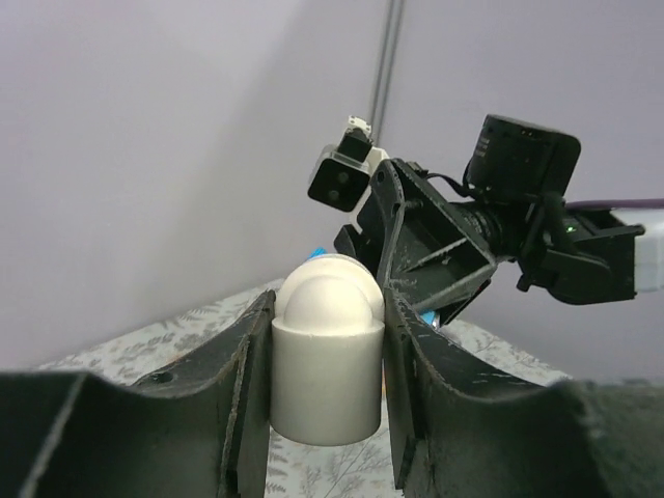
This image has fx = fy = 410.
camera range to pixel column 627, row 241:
11.4 inches.
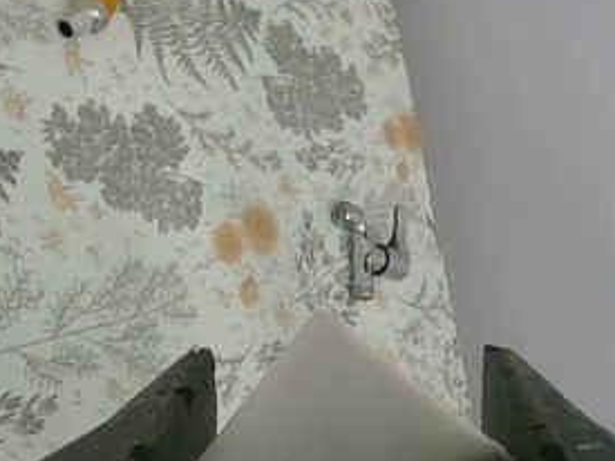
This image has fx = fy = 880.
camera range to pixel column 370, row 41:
34.2 inches.
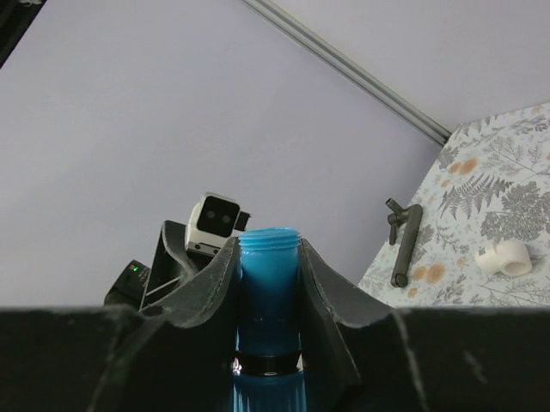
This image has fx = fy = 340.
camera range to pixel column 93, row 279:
29.8 inches.
